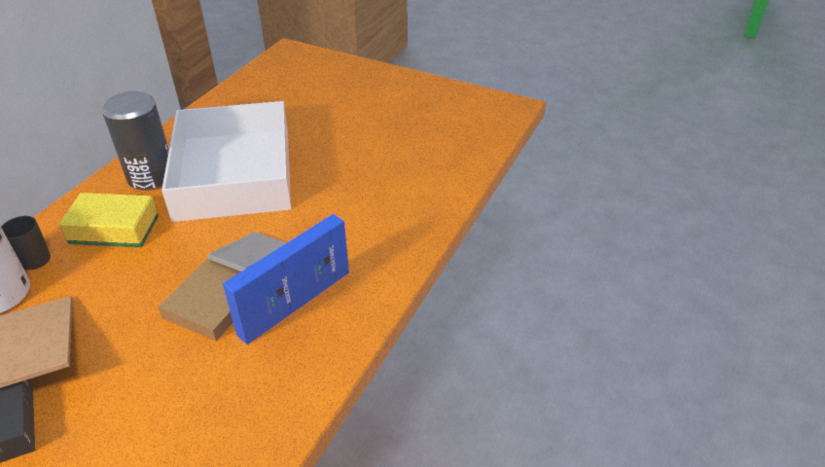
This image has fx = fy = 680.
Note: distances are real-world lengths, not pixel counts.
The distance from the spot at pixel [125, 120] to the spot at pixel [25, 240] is 19 centimeters.
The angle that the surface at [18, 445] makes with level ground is 90 deg.
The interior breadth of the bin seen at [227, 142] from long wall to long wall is 15 centimeters.
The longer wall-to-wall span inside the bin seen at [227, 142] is 19 centimeters.
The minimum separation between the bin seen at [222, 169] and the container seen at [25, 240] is 15 centimeters.
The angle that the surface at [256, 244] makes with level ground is 21 deg.
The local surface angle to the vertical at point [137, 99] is 90 deg.
